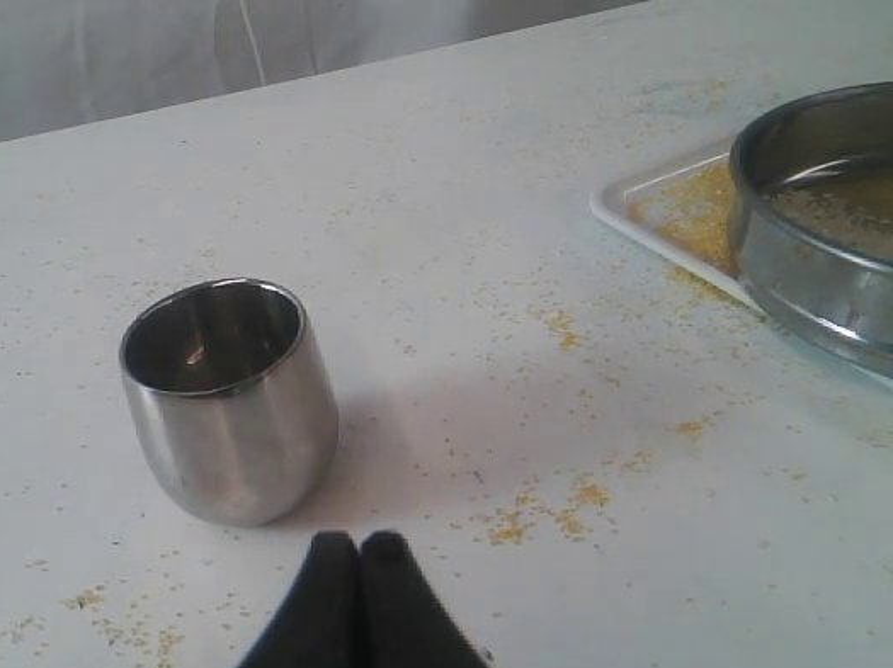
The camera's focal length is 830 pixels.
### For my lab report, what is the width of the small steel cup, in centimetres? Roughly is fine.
~7 centimetres

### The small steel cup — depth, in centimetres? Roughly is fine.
~27 centimetres

